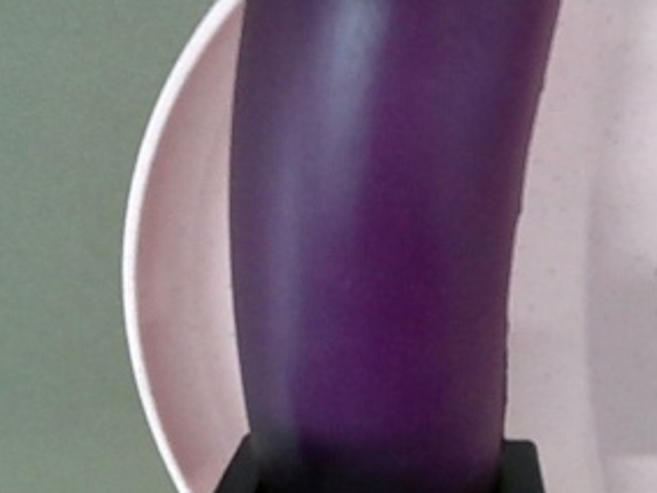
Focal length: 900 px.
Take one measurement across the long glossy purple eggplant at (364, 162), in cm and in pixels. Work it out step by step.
Actual size ≈ 3.6 cm
Opposite edges: (232, 146), (521, 182)
Size in the image = √((521 − 232)² + (182 − 146)²) = 291 px
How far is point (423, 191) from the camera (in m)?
0.104
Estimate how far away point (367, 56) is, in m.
0.098
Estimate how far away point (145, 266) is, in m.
0.170
